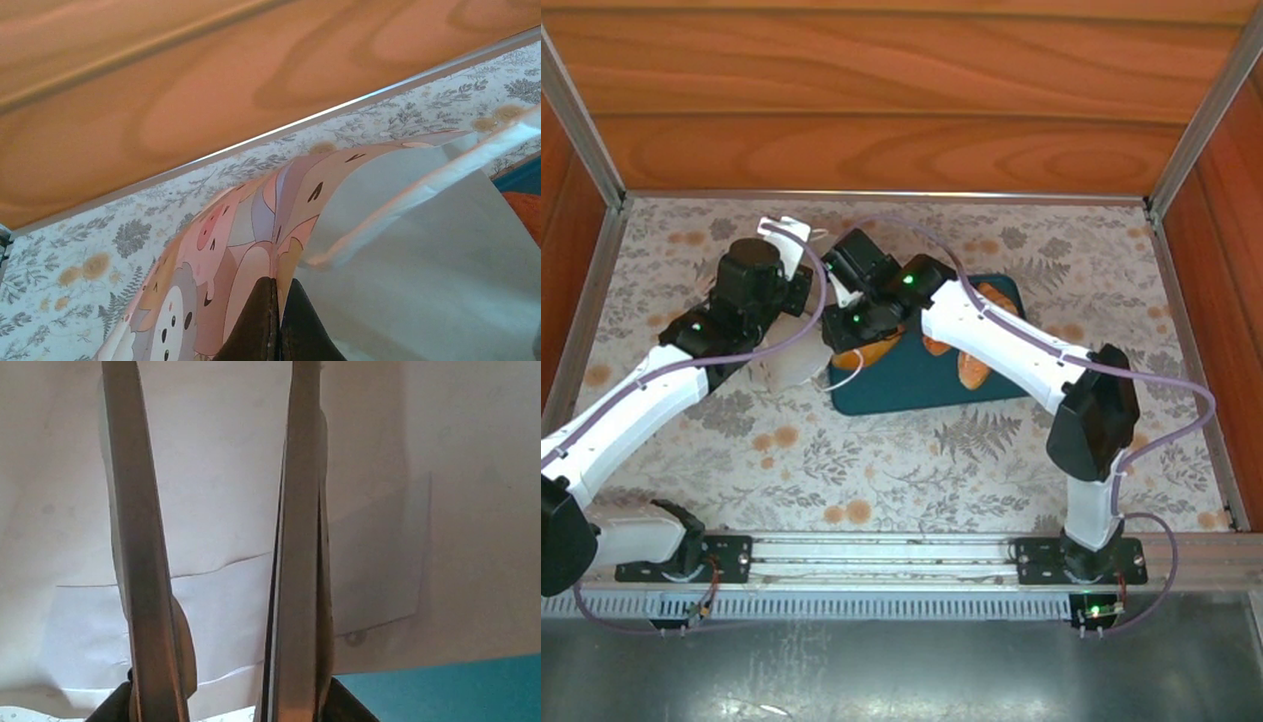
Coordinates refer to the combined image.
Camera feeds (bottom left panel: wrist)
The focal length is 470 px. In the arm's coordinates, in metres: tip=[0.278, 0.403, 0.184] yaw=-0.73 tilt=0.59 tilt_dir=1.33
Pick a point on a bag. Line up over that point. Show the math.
Bag: at (431, 434)
Going straight down, the gripper lands at: (227, 701)
Gap right in the image ~ 0.059 m
Gap up in the image ~ 0.090 m
Image right, in the arm's axes = (cos(yaw), sin(yaw)) = (cos(-0.73), sin(-0.73)) = (0.745, -0.667)
Image up, in the arm's axes = (-sin(yaw), cos(yaw)) = (0.667, 0.745)
Move = gap right * image right + gap up * image up = 0.059 * (0.745, -0.667) + 0.090 * (0.667, 0.745) = (0.104, 0.028) m
Goal = tip + move = (0.278, 0.403) + (0.104, 0.028) = (0.382, 0.431) m
Distance to move = sqrt(0.104**2 + 0.028**2) = 0.108 m
Lined up before the move (within 0.02 m)? 0.108 >= 0.02, so no
